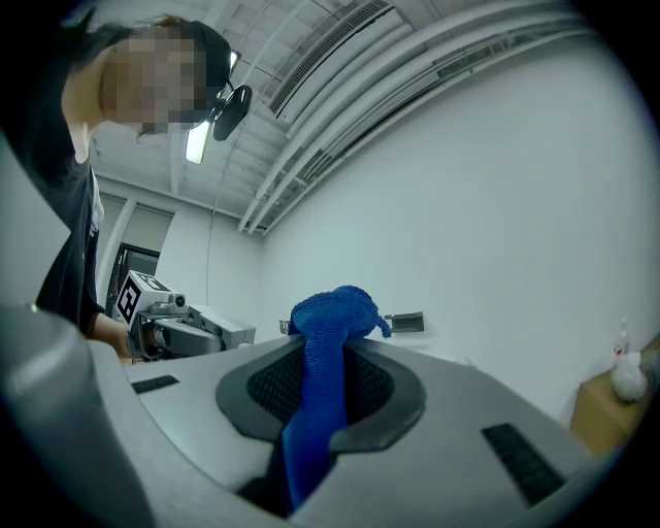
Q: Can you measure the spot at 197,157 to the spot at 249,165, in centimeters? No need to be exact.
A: about 65 centimeters
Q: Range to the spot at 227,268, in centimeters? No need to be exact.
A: about 211 centimeters
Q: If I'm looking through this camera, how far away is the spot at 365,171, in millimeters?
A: about 1170 millimeters
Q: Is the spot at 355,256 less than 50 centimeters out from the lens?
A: nope
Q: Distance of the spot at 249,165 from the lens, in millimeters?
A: about 1677 millimeters
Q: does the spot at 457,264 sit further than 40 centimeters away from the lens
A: yep
